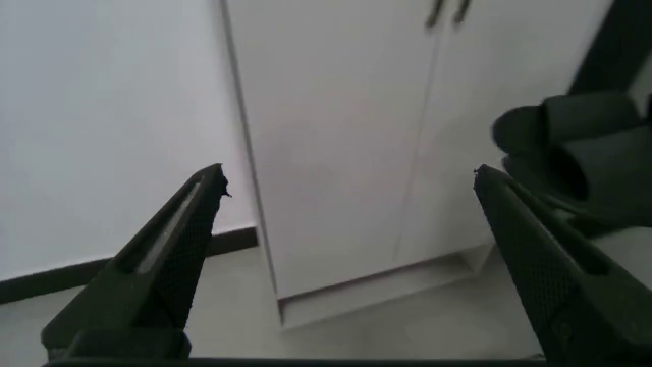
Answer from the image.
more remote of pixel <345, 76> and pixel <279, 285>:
pixel <279, 285>
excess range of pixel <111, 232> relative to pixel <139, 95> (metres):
0.120
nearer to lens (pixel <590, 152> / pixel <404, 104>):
pixel <590, 152>
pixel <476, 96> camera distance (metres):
0.394
